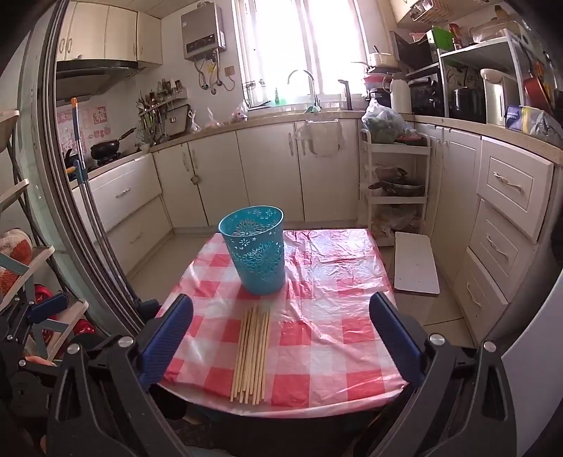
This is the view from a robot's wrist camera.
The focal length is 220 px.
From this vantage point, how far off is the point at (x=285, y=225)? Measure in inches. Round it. 58
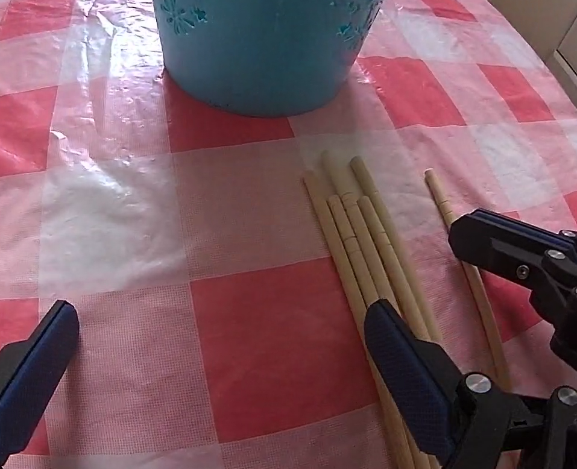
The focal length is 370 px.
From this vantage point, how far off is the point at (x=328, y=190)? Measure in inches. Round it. 6
